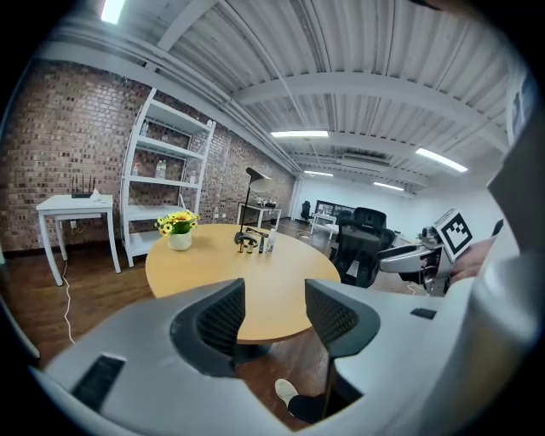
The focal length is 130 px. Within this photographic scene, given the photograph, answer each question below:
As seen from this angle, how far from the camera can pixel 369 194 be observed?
4.665 m

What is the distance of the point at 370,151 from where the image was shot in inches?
120.12

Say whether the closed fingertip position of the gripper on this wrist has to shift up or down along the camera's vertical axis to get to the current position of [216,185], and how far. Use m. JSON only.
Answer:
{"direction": "up", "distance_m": 0.691}

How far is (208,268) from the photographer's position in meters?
0.458

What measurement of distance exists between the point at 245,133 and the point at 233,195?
165.5 centimetres

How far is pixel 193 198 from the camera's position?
7.385 feet

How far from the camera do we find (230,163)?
9.363 feet

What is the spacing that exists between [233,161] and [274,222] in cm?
240.9

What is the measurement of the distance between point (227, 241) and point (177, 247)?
0.305m

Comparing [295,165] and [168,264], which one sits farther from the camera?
[295,165]

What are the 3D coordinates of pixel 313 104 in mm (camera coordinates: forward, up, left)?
(2051, 2190, -762)

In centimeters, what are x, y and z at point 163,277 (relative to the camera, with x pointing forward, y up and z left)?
(32.7, -21.5, 38.1)

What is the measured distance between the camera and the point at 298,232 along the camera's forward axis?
4.554 m

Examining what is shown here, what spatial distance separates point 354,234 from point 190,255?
1.288m

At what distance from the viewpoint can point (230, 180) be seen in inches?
117.82

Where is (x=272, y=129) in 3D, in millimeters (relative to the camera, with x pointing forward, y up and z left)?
(3378, 2464, 102)

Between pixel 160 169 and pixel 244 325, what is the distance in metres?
1.865

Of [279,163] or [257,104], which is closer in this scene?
[257,104]

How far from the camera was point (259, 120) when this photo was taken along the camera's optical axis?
2.968 m

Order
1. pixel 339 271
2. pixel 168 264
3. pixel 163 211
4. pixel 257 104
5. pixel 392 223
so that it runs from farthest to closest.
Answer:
pixel 392 223, pixel 257 104, pixel 163 211, pixel 339 271, pixel 168 264

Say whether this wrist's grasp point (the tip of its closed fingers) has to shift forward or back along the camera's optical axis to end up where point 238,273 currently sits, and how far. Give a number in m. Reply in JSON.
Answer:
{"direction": "forward", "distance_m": 0.371}

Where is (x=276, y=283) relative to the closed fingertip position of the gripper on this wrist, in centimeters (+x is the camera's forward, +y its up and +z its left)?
(35.8, -22.2, 0.5)

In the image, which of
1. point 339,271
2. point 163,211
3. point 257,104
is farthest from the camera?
point 257,104

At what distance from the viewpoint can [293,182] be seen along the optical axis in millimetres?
6664

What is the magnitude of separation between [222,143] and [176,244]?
2725 millimetres

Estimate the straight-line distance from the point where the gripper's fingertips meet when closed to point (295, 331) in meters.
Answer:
0.307
